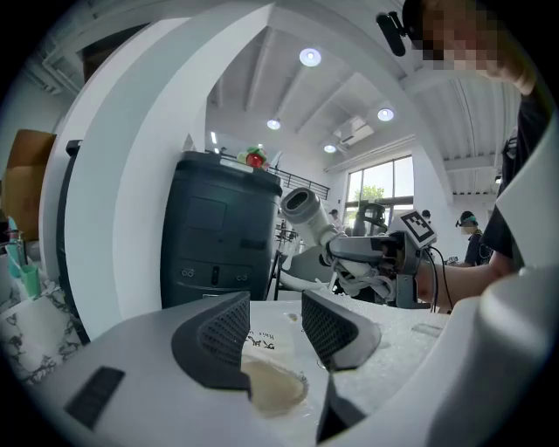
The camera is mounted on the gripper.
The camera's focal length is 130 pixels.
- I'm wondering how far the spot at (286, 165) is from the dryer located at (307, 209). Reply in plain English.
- Close to 669 cm.
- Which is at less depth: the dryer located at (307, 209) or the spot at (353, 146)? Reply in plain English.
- The dryer located at (307, 209), by the look of it.
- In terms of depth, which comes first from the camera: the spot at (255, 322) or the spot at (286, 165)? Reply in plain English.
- The spot at (255, 322) is in front.
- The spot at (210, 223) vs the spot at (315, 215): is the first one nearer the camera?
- no
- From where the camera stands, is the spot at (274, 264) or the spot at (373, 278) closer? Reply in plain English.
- The spot at (373, 278) is in front.
